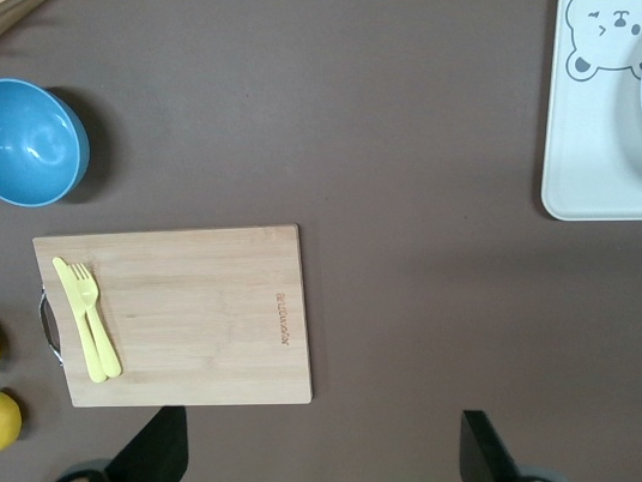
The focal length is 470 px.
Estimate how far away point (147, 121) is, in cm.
54.1
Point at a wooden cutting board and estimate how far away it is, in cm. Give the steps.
Pixel: (201, 306)
Edges: (58, 325), (304, 313)
Apparent size = √((304 − 58)² + (325 − 313)²) = 246 px
True size ≈ 32.4 cm
Depth = focal length × true size / apparent size = 470 × 32.4 / 246 = 61.9 cm
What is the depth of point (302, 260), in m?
0.577
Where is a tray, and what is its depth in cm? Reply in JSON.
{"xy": [606, 172], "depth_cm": 53.2}
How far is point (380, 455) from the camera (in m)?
0.646
